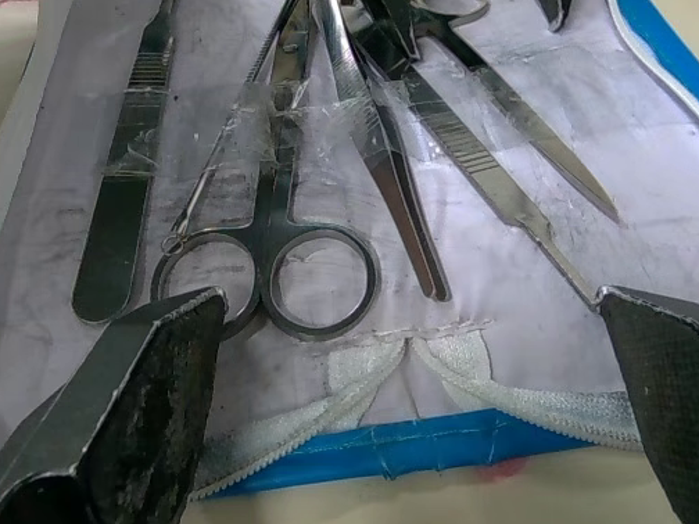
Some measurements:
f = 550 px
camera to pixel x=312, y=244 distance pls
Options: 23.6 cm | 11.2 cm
11.2 cm
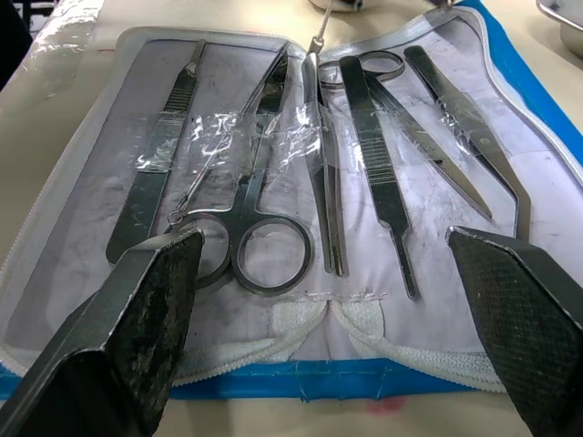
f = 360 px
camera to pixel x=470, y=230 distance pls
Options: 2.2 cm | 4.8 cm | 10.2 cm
10.2 cm
